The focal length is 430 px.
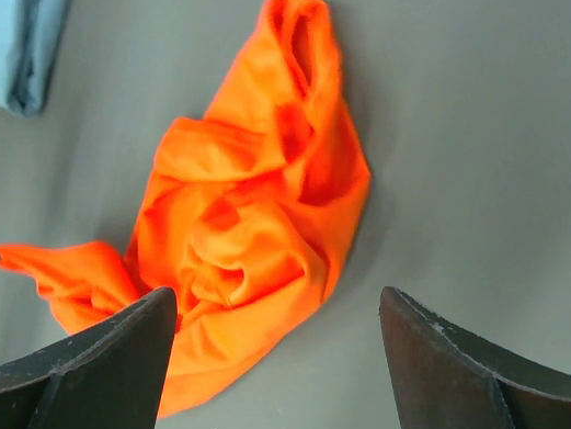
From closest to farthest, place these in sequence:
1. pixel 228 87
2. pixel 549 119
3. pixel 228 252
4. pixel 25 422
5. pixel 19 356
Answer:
pixel 25 422 → pixel 549 119 → pixel 228 252 → pixel 228 87 → pixel 19 356

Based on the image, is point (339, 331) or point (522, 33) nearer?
point (522, 33)

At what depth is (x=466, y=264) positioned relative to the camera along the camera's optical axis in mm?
281

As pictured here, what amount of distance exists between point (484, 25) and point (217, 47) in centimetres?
23.2

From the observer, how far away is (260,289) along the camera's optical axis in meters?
0.304

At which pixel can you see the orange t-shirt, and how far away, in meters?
(250,216), 0.304 meters

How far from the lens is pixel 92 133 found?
0.510 m

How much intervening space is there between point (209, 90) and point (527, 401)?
39.3 cm

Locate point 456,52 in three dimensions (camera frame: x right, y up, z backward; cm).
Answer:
(11.4, 10.8, -29.0)

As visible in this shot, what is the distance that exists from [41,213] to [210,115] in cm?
32.9

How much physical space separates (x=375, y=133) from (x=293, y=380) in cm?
20.8

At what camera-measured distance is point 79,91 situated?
0.527 metres

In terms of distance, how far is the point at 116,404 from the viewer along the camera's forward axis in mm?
93

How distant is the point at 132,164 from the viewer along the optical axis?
1.539 ft

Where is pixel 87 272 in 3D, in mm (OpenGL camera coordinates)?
(-192, -56, -412)

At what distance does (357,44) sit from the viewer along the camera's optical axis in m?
0.330

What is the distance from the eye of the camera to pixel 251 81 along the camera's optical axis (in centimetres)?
34.6

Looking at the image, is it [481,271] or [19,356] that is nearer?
[481,271]
